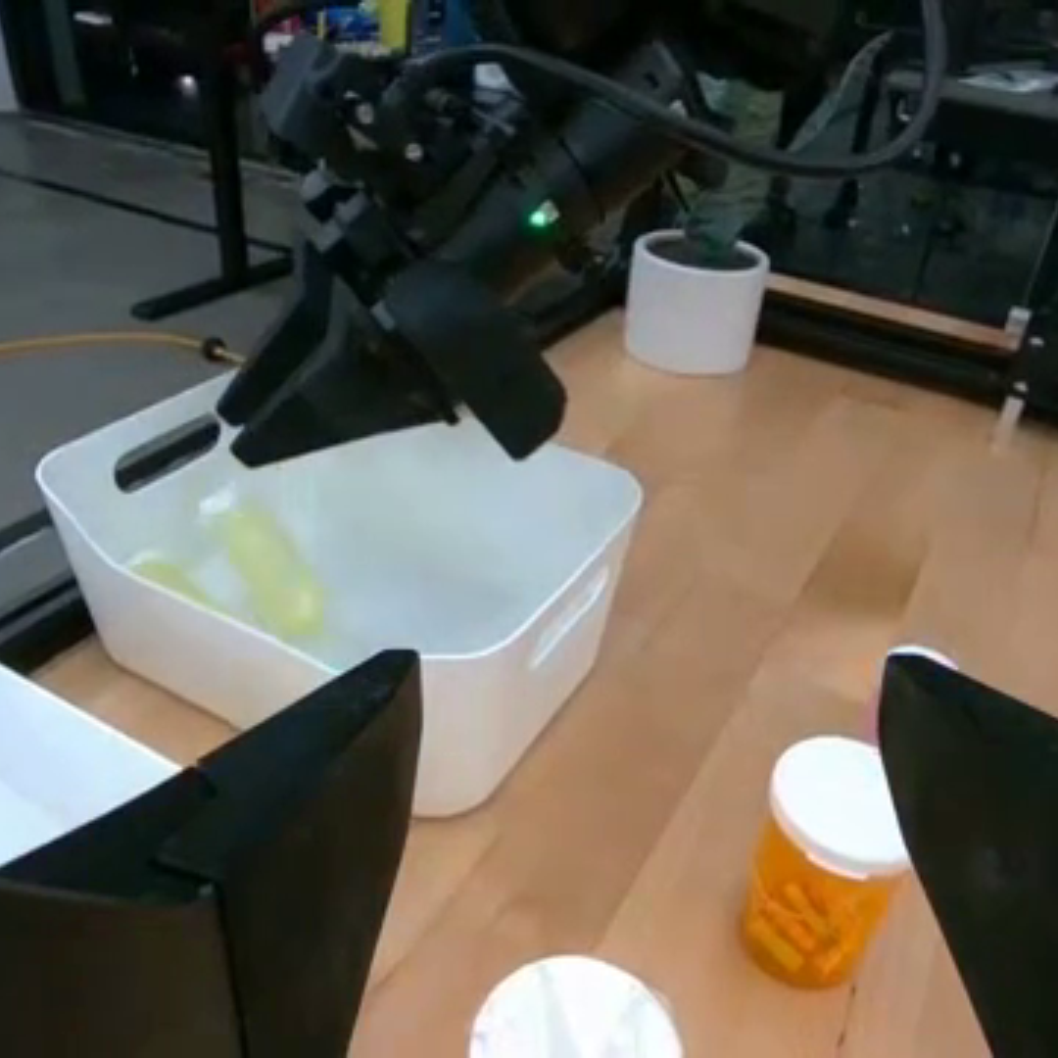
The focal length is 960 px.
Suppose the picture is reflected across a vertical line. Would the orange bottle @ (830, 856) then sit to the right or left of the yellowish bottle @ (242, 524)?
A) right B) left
B)
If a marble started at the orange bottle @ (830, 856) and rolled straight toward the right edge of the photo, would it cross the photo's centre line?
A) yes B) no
B)
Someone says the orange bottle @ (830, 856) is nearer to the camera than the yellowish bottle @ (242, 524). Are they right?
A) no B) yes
B)
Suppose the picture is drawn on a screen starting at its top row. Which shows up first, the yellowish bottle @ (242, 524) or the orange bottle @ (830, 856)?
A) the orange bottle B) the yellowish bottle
B)
